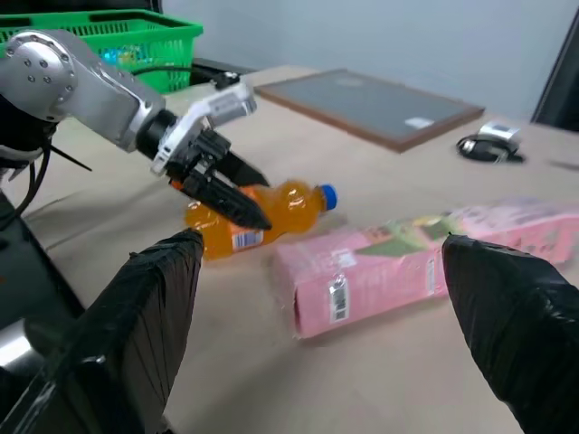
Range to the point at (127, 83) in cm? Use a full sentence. Along the camera's viewing axis, the point at (127, 83) is 28.4 cm out.
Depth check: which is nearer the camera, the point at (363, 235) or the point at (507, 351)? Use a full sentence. From the camera's viewpoint, the closer of the point at (363, 235) and the point at (507, 351) is the point at (507, 351).
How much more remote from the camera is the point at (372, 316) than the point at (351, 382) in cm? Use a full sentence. The depth gap between the point at (351, 382) and the farther point at (372, 316) is 4.8 cm.
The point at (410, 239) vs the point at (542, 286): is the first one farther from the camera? Yes
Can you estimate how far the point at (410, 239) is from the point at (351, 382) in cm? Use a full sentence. The 3D distance between the point at (351, 382) and the point at (410, 239) comes to 11.4 cm.
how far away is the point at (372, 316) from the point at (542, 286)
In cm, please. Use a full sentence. From the point at (542, 286) to the point at (372, 316) it is 22.6 cm.
